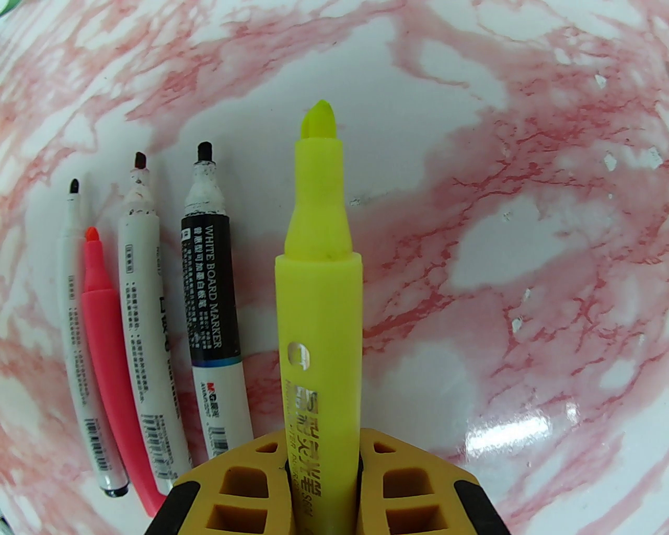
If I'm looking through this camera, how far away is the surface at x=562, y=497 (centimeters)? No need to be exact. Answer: ~9 cm
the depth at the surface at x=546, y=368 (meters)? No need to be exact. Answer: ~0.09 m
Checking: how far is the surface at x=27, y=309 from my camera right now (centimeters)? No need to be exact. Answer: ~13 cm
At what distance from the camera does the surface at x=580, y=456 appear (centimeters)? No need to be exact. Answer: ~9 cm
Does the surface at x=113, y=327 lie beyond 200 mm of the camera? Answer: Nope
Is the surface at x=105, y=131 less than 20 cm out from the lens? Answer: Yep
